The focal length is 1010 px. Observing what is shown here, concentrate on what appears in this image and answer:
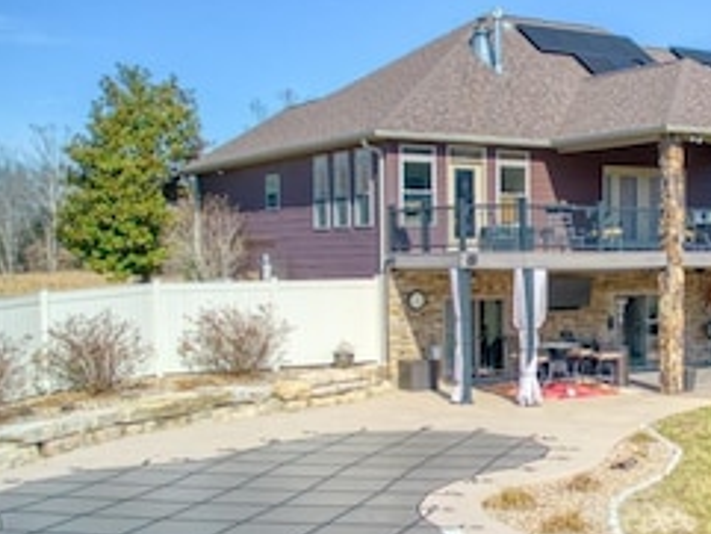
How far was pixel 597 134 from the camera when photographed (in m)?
18.8

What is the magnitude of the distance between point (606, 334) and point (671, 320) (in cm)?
311

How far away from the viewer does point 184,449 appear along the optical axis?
14259 mm

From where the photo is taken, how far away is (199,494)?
454 inches

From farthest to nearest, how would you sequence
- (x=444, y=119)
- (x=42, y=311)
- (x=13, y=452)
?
1. (x=444, y=119)
2. (x=42, y=311)
3. (x=13, y=452)

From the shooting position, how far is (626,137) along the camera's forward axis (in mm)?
18239

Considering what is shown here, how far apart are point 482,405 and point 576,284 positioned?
15.1 feet

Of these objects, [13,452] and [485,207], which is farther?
[485,207]

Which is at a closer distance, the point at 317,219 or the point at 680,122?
the point at 680,122

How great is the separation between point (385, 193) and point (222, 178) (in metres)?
8.60

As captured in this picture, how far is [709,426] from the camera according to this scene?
1420cm

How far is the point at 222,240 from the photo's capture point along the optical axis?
80.9 feet

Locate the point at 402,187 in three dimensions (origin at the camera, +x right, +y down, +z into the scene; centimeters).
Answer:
(97, -152, 1985)

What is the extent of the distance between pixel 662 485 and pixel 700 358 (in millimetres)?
11692

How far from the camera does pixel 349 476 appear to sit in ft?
39.5

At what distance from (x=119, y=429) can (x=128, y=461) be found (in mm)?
1656

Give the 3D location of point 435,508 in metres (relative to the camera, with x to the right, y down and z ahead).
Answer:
(0.81, 2.45, 10.25)

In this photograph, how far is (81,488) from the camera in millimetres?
12112

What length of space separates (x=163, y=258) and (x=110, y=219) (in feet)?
5.62

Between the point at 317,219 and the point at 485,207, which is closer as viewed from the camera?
the point at 485,207

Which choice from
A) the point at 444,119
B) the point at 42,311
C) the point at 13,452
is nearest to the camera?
the point at 13,452

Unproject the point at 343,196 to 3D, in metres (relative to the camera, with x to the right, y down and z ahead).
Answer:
(-0.15, -1.43, 21.41)

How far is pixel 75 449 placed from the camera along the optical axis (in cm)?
1441
